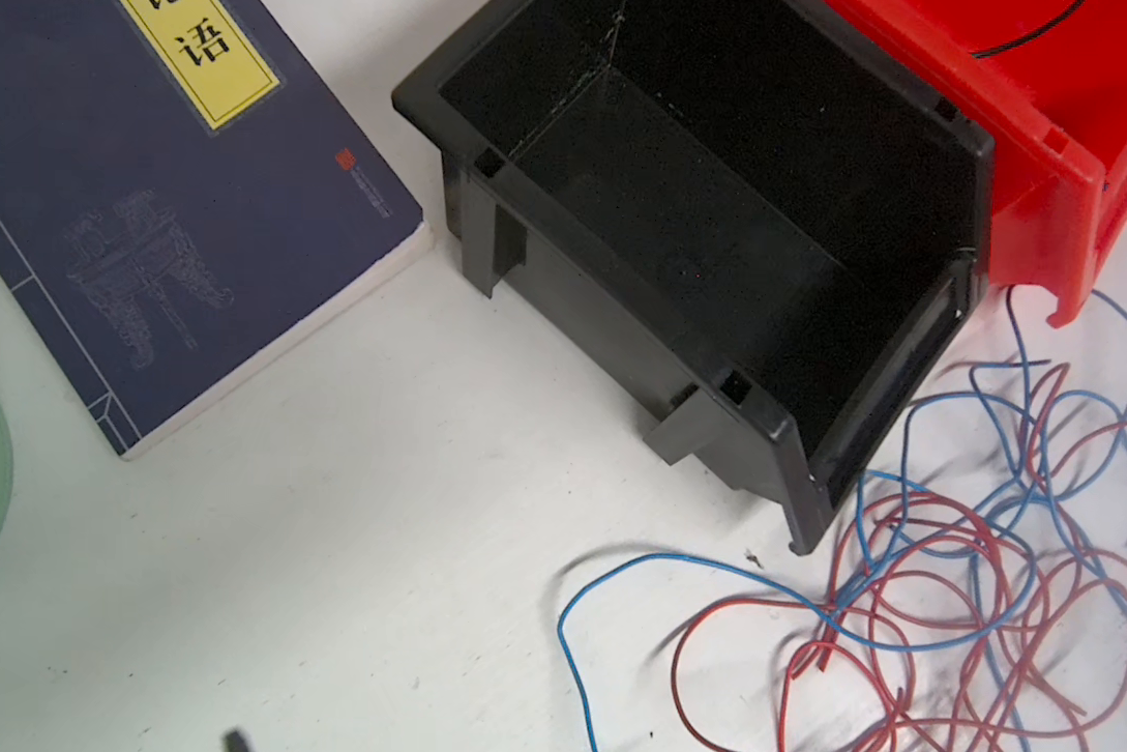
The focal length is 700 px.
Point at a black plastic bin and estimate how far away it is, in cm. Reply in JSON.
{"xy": [709, 174], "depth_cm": 28.6}
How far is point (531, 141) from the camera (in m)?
0.278
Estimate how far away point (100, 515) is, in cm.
23.2
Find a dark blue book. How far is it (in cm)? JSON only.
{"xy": [171, 188], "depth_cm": 25.0}
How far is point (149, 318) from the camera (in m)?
0.240
